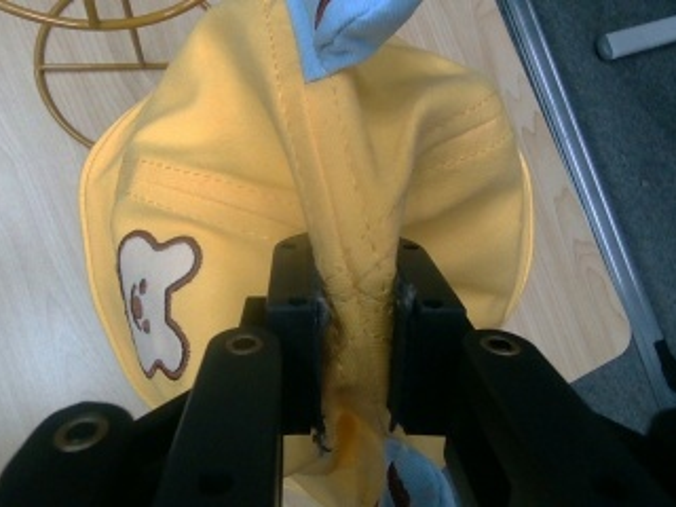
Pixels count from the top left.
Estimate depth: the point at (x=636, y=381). 124.8 cm
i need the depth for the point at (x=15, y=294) 31.8 cm
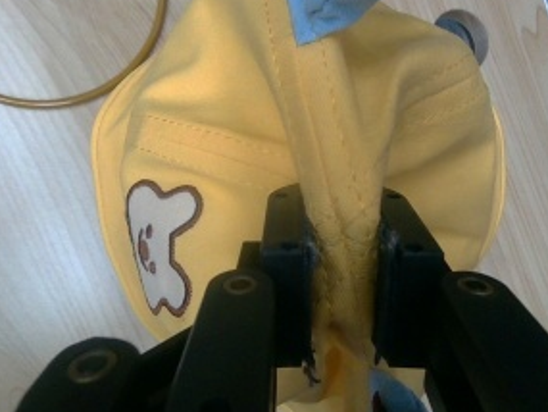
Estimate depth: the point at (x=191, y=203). 12.3 cm
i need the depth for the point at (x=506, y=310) 6.5 cm
